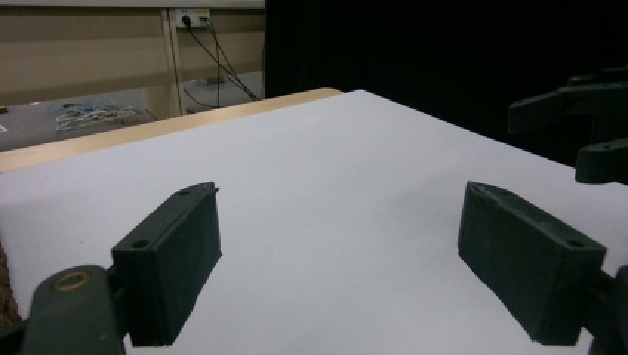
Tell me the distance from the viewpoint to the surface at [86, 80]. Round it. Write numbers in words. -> fifty-three inches
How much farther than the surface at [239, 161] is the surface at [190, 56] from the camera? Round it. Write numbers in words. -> forty-five inches
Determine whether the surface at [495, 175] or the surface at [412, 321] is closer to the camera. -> the surface at [412, 321]
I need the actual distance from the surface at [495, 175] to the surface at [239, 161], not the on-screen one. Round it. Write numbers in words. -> thirteen inches
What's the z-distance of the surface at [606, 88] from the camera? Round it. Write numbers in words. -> nine inches
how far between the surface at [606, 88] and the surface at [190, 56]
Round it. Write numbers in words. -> sixty-four inches
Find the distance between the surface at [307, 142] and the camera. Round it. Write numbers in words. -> eighteen inches
